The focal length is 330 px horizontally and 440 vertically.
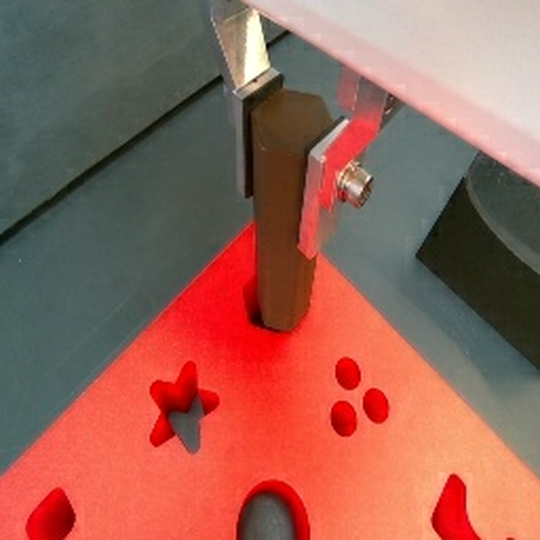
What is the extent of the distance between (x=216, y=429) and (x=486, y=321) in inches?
9.06

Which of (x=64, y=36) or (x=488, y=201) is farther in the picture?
(x=488, y=201)

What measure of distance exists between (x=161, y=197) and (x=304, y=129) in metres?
0.207

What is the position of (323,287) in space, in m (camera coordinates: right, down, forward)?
(0.039, 0.008, 0.215)

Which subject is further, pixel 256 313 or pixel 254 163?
pixel 256 313

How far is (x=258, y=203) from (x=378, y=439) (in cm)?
11.8

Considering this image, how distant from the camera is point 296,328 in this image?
0.202 meters

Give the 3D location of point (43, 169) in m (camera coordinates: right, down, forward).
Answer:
(-0.187, -0.065, 0.277)

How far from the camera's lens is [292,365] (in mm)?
192

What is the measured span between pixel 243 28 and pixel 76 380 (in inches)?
8.15

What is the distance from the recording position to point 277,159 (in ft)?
0.389

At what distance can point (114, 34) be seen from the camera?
29.7 centimetres

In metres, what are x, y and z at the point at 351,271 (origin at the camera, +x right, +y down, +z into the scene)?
(0.074, -0.001, 0.280)

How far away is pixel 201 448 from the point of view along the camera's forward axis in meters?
0.171

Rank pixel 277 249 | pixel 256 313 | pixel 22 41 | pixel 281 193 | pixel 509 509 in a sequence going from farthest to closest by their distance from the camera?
pixel 22 41 > pixel 256 313 > pixel 509 509 > pixel 277 249 > pixel 281 193

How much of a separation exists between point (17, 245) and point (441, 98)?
1.033 feet

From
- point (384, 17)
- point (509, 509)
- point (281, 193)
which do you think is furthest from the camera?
point (509, 509)

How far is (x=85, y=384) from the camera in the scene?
228 mm

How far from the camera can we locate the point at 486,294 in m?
0.257

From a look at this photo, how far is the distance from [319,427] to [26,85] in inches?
11.62

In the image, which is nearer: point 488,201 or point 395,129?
point 488,201

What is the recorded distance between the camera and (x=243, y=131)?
12.9cm

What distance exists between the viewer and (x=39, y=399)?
222mm
